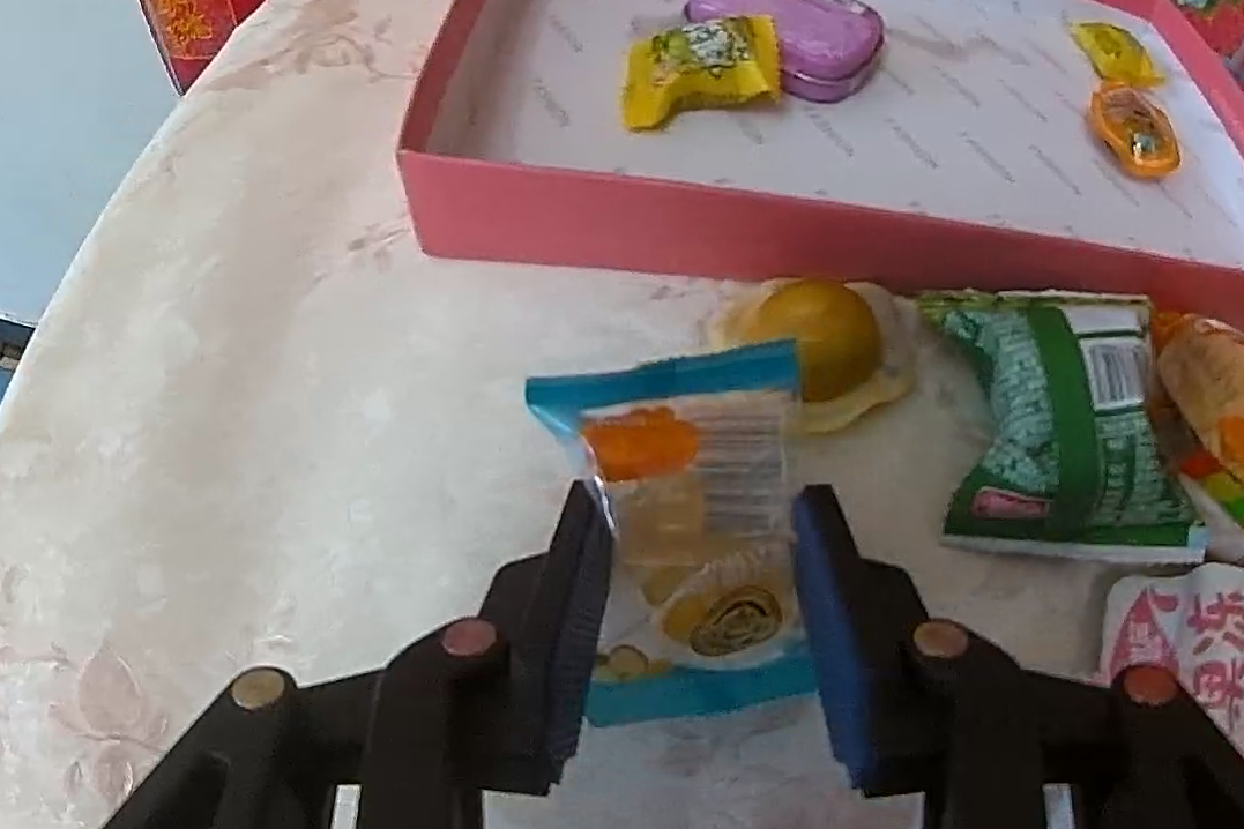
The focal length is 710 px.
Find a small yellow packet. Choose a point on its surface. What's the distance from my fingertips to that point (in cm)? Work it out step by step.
Where the fingertips would meet: at (694, 505), depth ≈ 13.1 cm
Small yellow packet: at (714, 62), depth ≈ 17.8 cm
Forward = object depth - fingertip depth = 17.8 - 13.1 = 4.7 cm
Right of the fingertips ≈ 0.5 cm
Down from the fingertips ≈ -10.3 cm
Distance = √(forward² + right² + down²) = √(4.7² + 0.5² + (-10.3)²) = 11.3 cm
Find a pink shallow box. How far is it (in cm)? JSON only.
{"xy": [965, 171], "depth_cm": 19.5}
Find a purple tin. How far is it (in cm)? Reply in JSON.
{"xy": [829, 36], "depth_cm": 19.5}
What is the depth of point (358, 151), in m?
0.171
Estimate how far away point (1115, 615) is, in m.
0.116
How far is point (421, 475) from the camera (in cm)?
12.7
